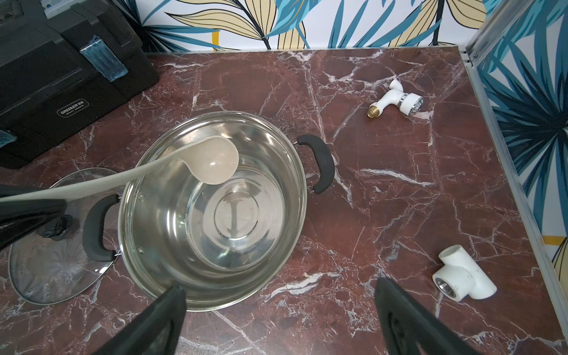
Give an estimate of the distance between the surface at (x=86, y=211) and the surface at (x=101, y=290). I need it in mm. Answer in a sentence. Answer: They're about 158 mm apart.
Give an estimate of the distance between the surface at (x=296, y=42) and the surface at (x=399, y=103). I need it in mm. Answer in a sentence. Answer: They're about 317 mm apart.
Give an estimate of the distance between the surface at (x=430, y=340) and the surface at (x=322, y=269). I need it in mm. Answer in a sentence. Answer: They're about 291 mm apart.
I want the one farther from the camera, the surface at (x=430, y=340) or the surface at (x=296, y=42). Answer in a sentence. Answer: The surface at (x=296, y=42) is farther.
How far is the surface at (x=322, y=269) from where the picture was taken? I need it in mm. Tell me briefly. Answer: Estimated at 333 mm.
Which of the surface at (x=399, y=330) and the surface at (x=399, y=103) is the camera farther from? Answer in a sentence. Answer: The farther one is the surface at (x=399, y=103).
